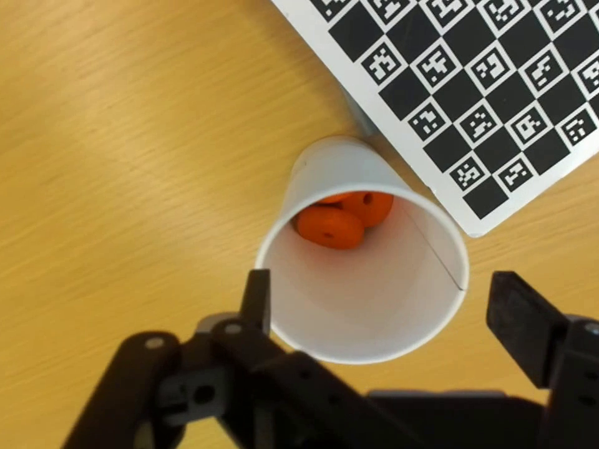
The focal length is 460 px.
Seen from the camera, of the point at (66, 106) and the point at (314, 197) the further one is the point at (66, 106).
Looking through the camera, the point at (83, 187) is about 28 cm away.
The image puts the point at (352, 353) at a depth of 21 cm.
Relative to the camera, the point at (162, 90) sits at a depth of 26 cm.
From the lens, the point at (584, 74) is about 24 cm away.
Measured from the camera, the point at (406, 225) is 26 cm away.
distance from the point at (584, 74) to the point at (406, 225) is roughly 12 cm
